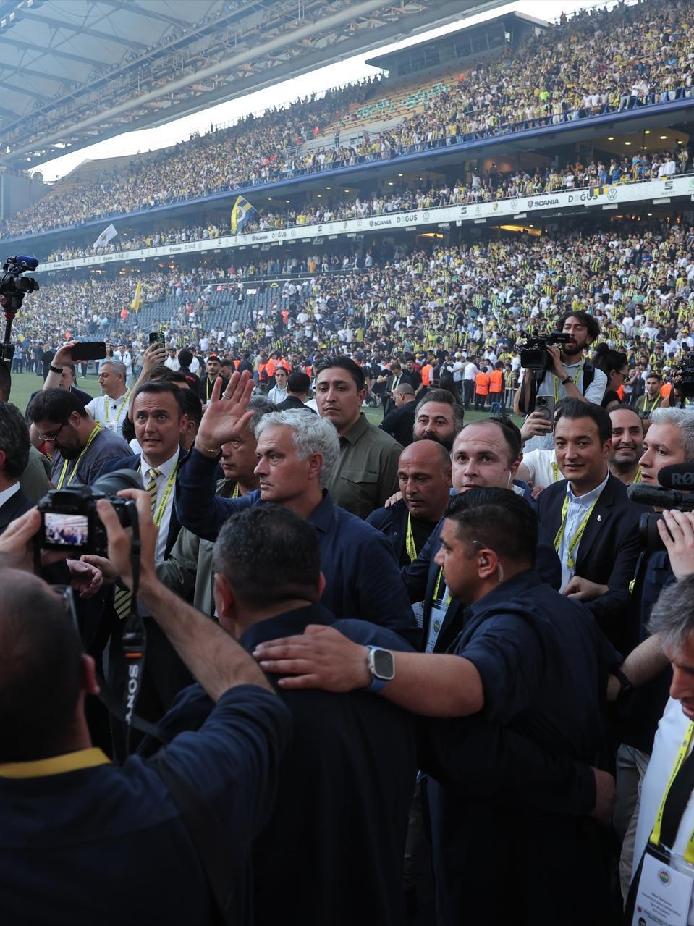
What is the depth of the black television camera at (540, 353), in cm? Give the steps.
Endpoints: (525, 341), (572, 341)
Actual size: about 30.2 cm
Size in pixels = 572 - 525 = 47 px
Focal length: about 900 px
Depth = focal length * actual size / size in pixels = 900 * 30.2 / 47 = 578.3 cm
